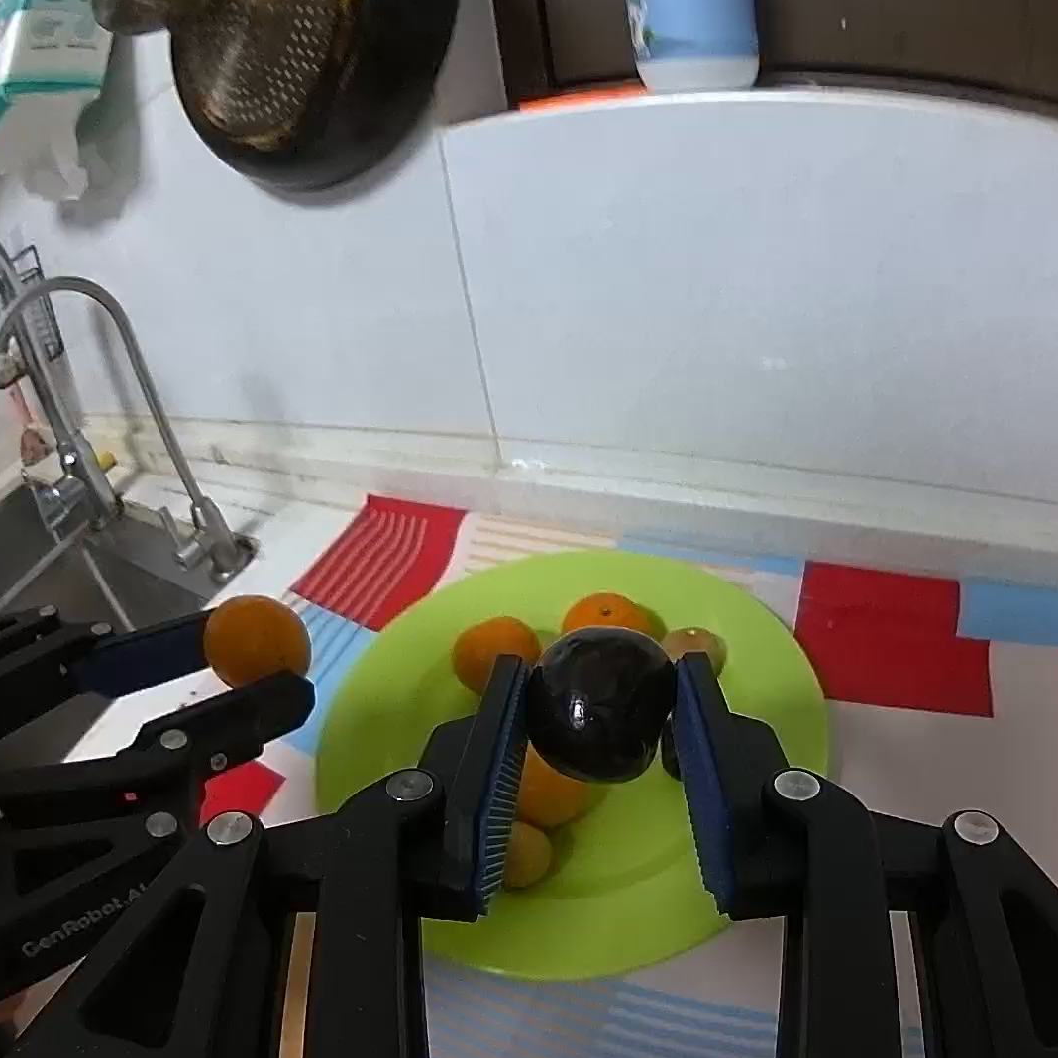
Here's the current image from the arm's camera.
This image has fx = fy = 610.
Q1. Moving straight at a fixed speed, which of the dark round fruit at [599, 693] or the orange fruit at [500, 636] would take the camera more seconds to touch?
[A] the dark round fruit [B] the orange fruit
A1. B

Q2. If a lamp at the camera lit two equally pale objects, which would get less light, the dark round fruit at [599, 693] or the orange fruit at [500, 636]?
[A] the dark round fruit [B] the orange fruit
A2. B

